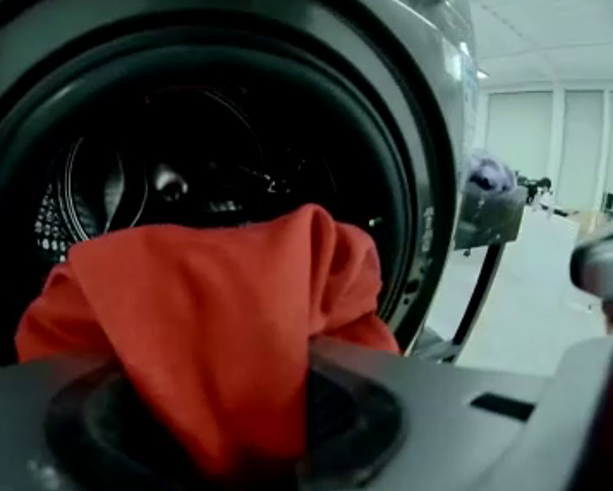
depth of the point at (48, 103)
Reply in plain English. I'd estimate 2.9 inches.
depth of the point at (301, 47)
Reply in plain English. I'd estimate 5.3 inches.
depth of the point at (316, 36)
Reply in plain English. I'd estimate 5.4 inches.
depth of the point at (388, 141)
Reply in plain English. I'd estimate 8.0 inches.
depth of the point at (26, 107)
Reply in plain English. I'd estimate 2.6 inches.
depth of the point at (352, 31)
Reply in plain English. I'd estimate 5.8 inches.
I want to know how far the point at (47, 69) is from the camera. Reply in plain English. Close to 2.6 inches.
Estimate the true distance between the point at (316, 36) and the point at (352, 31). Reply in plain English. I'd say 1.2 inches.
